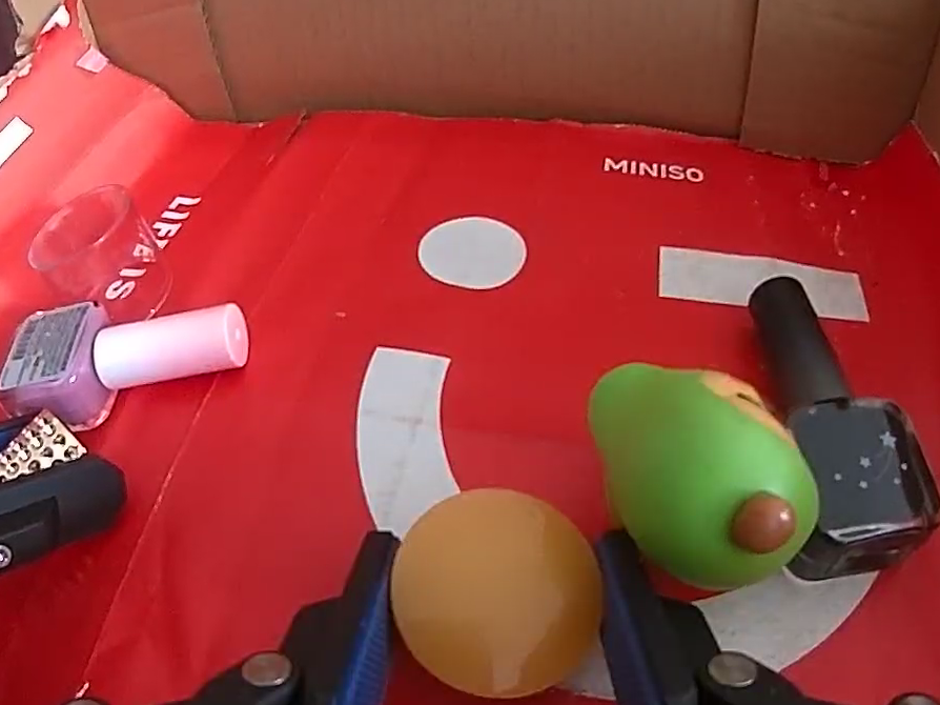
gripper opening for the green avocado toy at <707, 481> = 0.03 m.
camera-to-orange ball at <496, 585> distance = 0.10 m.
